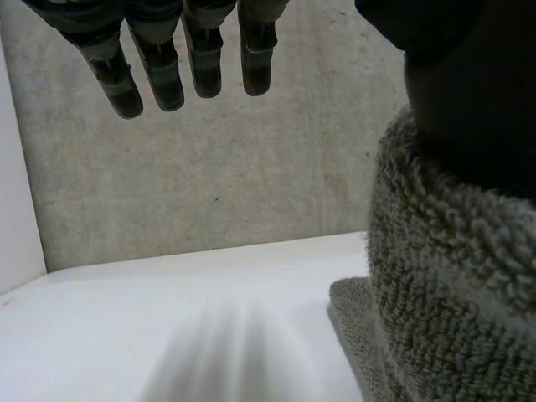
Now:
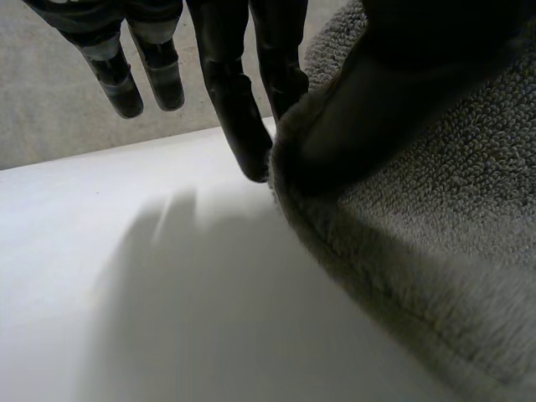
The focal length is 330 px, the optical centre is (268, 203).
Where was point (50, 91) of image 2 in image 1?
[117, 204]
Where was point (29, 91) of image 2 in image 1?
[101, 204]
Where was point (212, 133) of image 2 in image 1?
[251, 252]
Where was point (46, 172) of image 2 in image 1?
[99, 278]
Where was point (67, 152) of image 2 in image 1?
[121, 256]
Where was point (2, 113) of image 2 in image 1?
[75, 220]
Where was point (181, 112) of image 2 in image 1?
[225, 229]
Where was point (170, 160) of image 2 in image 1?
[208, 282]
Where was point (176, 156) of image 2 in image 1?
[214, 277]
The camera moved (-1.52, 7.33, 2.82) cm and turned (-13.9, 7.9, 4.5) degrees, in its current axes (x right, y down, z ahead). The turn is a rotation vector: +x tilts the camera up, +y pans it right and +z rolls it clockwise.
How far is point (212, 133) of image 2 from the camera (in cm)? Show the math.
In image 1: (251, 252)
Lens distortion: small
Corrected for the turn = (251, 252) rotated by (13.9, -7.9, -4.5) degrees = (206, 175)
Shift in y = 175 − 133 = 42 px
Pixels from centre = 175 − 203 = -28 px
Depth = (focal length × move down − pixels from centre × move ahead) ÷ shift = (330 × 7.33 − (-28) × 2.82) ÷ 42 = (2418.9 − (-78.96)) ÷ 42 = 2497.86 ÷ 42 = 59.5 cm
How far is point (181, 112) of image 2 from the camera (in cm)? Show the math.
In image 1: (225, 229)
Lens distortion: small
Corrected for the turn = (225, 229) rotated by (13.9, -7.9, -4.5) degrees = (176, 153)
Shift in y = 153 − 112 = 41 px
Pixels from centre = 153 − 203 = -50 px
Depth = (focal length × move down − pixels from centre × move ahead) ÷ shift = (330 × 7.33 − (-50) × 2.82) ÷ 41 = (2418.9 − (-141)) ÷ 41 = 2559.9 ÷ 41 = 62.4 cm
